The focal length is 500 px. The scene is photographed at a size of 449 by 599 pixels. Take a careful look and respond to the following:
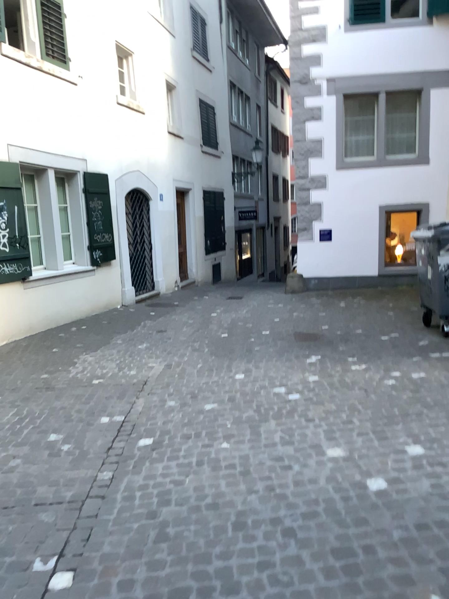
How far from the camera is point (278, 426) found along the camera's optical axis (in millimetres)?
3521

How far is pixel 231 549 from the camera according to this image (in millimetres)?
2188

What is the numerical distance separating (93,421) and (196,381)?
3.80 ft

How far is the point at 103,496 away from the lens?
9.22 ft

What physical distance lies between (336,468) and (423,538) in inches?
28.8

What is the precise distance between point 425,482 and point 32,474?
2.32m

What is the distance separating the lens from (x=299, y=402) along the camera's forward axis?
3943 millimetres

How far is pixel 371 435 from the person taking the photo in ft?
10.5

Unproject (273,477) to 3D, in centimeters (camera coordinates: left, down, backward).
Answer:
(-28, 104, -280)

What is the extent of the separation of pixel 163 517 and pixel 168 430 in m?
1.16

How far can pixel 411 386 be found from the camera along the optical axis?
399 centimetres

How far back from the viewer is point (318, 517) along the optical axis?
93.0 inches

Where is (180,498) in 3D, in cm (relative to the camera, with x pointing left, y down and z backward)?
(24, 112, -270)

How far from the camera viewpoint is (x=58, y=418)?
4070 mm

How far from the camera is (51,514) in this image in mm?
2645

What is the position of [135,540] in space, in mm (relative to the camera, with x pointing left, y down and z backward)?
(416, 1171, -2348)
